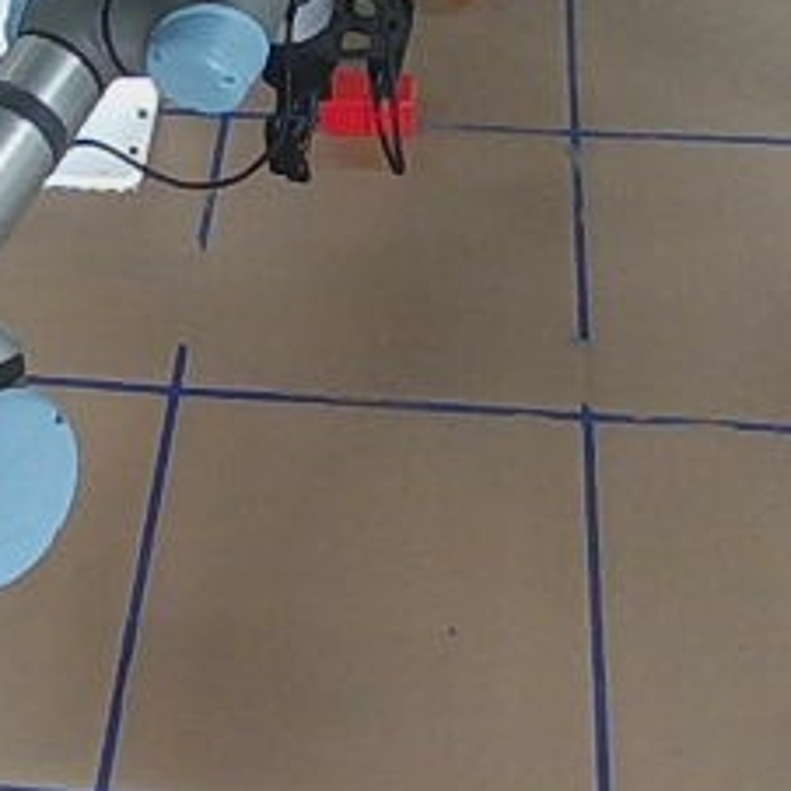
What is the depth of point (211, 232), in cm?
137.7
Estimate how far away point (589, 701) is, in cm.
107.0
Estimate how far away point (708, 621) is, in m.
1.114
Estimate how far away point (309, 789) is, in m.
1.027
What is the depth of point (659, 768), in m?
1.034
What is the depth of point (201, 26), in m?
0.875
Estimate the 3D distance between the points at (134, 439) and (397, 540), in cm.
26.9
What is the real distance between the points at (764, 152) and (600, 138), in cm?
18.3
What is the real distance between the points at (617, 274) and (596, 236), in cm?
5.6
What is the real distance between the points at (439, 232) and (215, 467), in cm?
37.4
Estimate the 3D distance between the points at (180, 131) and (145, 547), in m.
0.540
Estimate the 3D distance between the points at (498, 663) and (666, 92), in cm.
75.8
